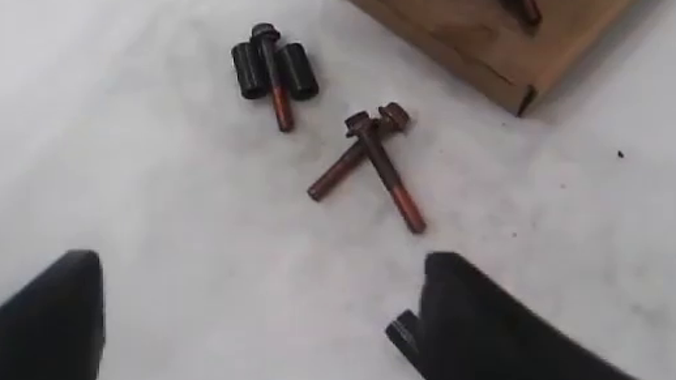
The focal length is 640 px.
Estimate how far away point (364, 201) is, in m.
0.368
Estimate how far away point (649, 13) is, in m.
0.381
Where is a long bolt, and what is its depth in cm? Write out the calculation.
Location: (360, 123)
Edge pixels: (353, 117), (426, 227)
Size in the image = √((426 − 353)² + (227 − 117)²) = 132 px
Physical size ≈ 7.4 cm
Depth = focal length × physical size / size in the image = 640 × 7.4 / 132 = 35.9 cm
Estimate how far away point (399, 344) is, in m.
0.325
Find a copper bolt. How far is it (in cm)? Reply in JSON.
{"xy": [392, 122], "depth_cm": 36.9}
